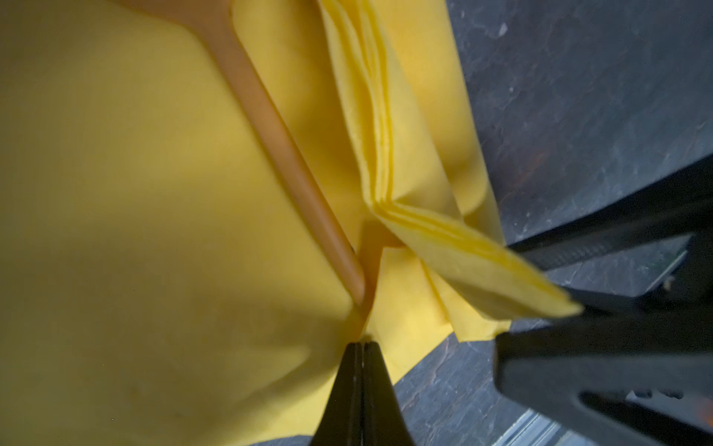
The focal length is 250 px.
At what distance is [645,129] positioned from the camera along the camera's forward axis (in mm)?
149

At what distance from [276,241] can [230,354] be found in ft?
0.127

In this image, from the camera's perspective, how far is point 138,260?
0.068 m

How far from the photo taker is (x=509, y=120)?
0.107m

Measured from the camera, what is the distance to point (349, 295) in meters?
0.093

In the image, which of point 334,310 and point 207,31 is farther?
point 334,310

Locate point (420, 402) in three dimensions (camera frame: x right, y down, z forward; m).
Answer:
(0.031, 0.091, 0.129)

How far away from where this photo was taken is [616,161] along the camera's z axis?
0.145m

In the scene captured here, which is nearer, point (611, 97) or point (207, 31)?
point (207, 31)

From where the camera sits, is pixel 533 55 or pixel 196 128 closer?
pixel 196 128

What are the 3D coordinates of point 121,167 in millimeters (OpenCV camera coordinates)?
(-60, -11, 62)

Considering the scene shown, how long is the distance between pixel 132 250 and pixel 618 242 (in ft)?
0.429

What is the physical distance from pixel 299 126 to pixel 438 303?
0.086 metres

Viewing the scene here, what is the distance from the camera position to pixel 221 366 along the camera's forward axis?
0.268 ft

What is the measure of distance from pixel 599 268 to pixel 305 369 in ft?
0.639

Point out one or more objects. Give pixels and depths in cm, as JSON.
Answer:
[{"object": "slim orange-yellow plastic utensils", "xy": [269, 126], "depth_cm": 7.0}]

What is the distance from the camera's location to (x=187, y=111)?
63mm

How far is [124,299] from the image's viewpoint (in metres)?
0.069
